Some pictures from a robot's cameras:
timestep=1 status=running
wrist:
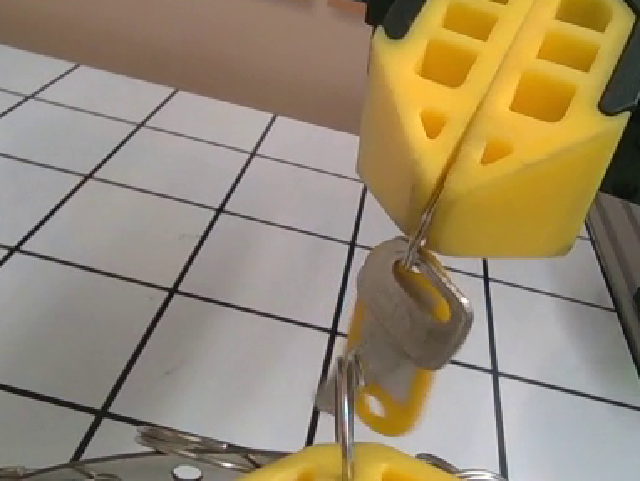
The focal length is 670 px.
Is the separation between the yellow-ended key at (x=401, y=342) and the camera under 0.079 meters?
no
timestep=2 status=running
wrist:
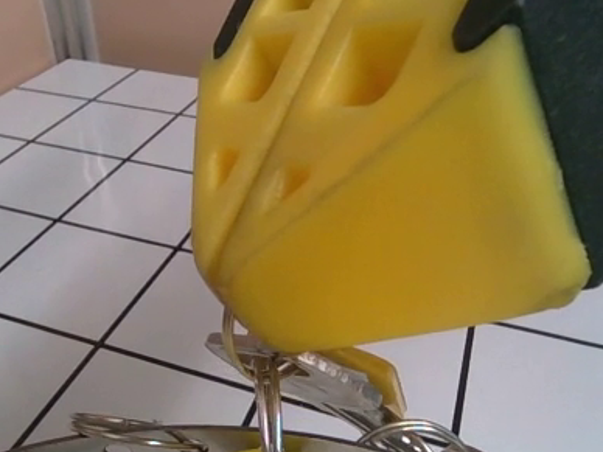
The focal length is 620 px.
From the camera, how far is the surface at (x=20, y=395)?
0.313 meters
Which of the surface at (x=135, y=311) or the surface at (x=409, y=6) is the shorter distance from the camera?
the surface at (x=409, y=6)
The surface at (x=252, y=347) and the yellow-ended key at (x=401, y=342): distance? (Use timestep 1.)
0.257 meters
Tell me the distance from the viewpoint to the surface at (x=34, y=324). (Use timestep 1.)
0.358 meters
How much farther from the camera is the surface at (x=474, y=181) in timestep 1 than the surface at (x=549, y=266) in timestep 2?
0.046 meters
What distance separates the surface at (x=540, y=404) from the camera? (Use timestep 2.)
0.324 meters
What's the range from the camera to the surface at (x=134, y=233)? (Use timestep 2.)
0.438 meters
